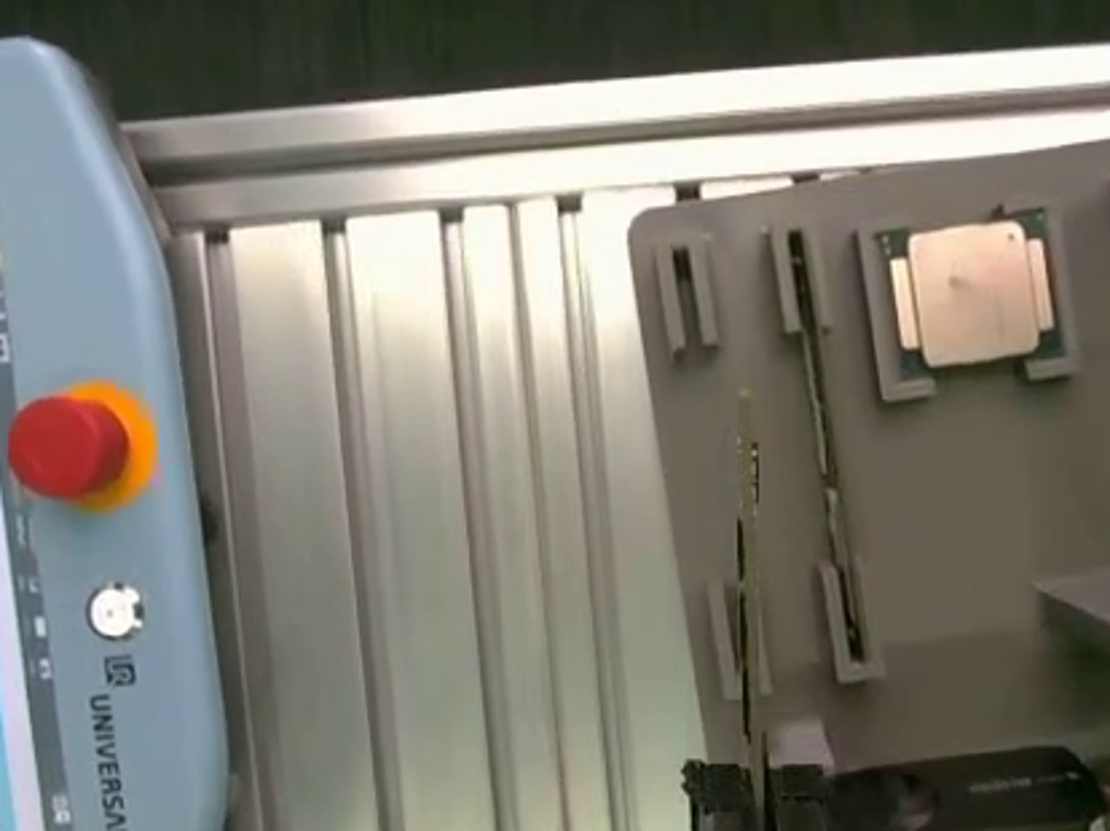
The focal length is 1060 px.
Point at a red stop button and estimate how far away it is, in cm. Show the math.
Position in the image: (68, 443)
Endpoints: (69, 395), (69, 499)
Span in the image = 499 - 395 = 104 px
Actual span ≈ 2.9 cm
Depth = focal length · actual span / span in the image = 1060 · 2.9 / 104 = 29.6 cm
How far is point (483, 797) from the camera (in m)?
0.358
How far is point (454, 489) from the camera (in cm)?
35.5
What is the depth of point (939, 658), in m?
0.350
